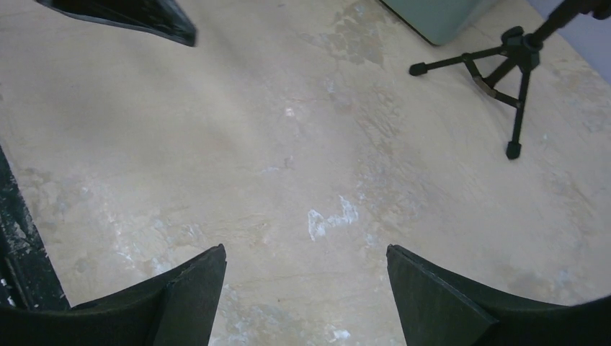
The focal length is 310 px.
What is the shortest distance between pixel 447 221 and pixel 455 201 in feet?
0.089

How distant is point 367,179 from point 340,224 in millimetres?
63

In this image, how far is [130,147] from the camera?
351 mm

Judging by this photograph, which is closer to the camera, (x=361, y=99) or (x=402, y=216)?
(x=402, y=216)

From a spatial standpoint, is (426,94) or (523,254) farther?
(426,94)

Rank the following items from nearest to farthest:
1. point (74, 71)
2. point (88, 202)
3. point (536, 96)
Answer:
point (88, 202) < point (74, 71) < point (536, 96)

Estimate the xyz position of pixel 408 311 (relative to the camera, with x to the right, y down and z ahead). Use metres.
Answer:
(0.036, 0.050, 0.116)

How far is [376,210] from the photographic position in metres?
0.352

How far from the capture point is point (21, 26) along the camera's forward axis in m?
0.384

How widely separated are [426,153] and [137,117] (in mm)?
346

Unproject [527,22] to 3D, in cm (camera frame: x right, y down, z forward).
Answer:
(31.9, -22.7, 45.7)

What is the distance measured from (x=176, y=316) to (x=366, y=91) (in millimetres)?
359

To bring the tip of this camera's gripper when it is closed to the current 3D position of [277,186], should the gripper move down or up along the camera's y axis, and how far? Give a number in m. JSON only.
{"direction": "up", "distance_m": 0.025}

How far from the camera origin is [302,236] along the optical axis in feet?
1.107

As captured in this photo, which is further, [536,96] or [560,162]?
[536,96]

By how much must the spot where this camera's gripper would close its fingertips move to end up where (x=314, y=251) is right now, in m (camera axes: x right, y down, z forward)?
(0.006, 0.044, 0.187)

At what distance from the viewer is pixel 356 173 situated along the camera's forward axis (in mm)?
364

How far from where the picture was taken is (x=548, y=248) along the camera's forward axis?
1.168 ft

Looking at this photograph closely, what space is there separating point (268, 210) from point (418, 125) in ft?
0.696

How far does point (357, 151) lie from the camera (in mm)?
372

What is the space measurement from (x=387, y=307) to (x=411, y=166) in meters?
0.161

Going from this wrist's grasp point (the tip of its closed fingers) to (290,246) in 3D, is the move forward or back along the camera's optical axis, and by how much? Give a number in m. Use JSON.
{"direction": "forward", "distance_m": 0.187}

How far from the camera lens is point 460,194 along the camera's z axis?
1.204 ft

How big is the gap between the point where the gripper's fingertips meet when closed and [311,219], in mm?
197

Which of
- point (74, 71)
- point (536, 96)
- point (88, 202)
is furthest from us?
point (536, 96)

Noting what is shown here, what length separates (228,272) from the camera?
320mm

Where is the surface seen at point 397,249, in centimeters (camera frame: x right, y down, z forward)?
(3.7, 3.1, 13.3)
